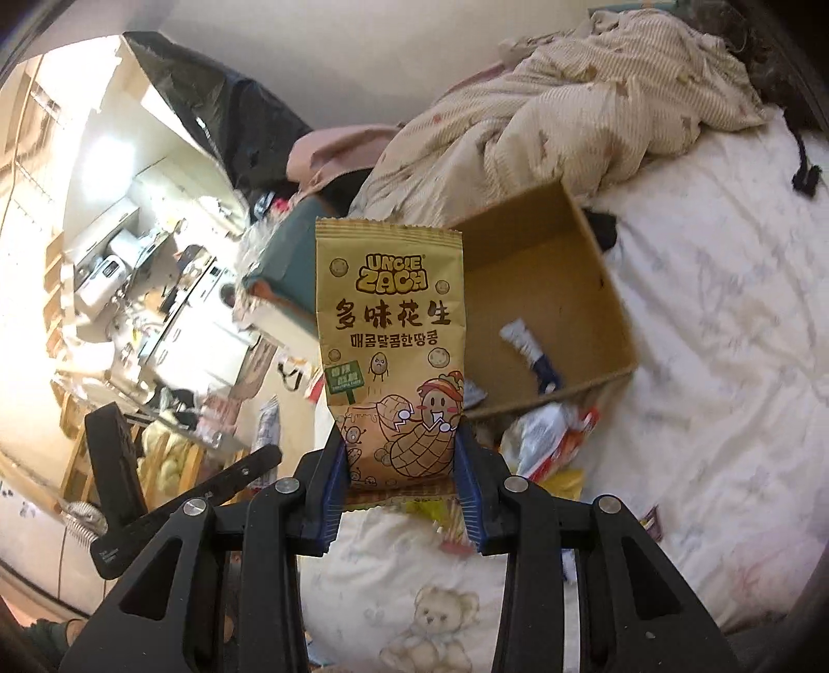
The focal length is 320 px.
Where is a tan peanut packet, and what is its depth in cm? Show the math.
Pixel: (389, 283)
Edge pixels: (322, 360), (462, 360)
Apparent size = 462 − 322 = 140 px
True size ≈ 4.7 cm
Depth = focal length × true size / apparent size = 320 × 4.7 / 140 = 10.7 cm
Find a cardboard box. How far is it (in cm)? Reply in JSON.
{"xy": [533, 262], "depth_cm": 34.4}
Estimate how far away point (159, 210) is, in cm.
225.6
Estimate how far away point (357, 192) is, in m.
0.977
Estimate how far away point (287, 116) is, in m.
0.909
